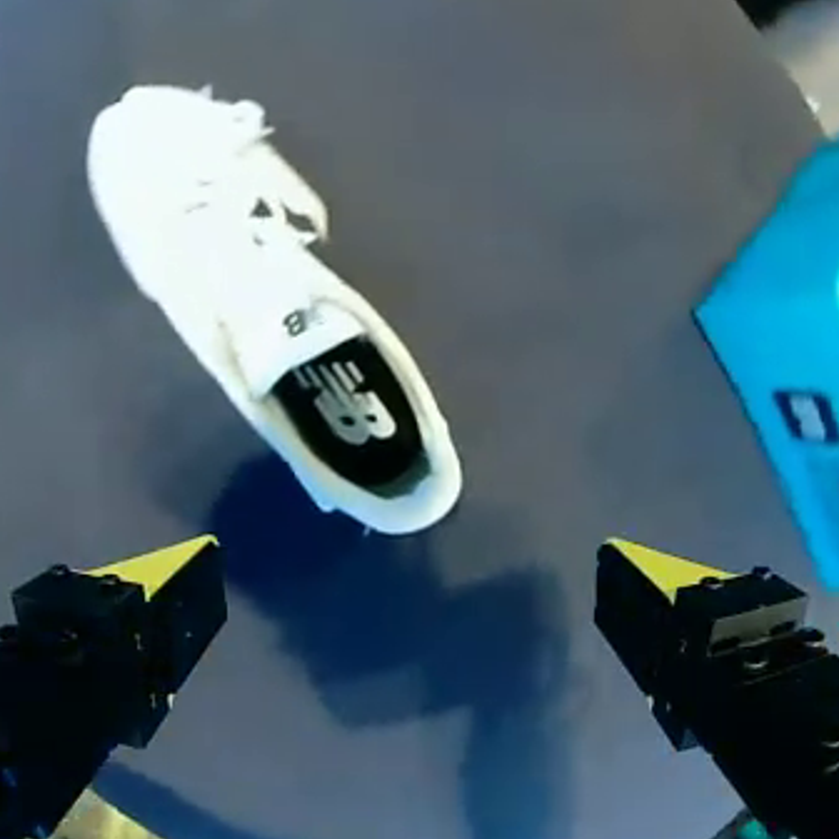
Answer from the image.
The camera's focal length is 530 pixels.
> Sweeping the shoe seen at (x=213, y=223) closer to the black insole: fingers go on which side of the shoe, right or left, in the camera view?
Left
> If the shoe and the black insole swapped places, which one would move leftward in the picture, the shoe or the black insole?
The black insole
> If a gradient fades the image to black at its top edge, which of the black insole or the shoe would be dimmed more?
The shoe
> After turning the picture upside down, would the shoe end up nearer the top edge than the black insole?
No
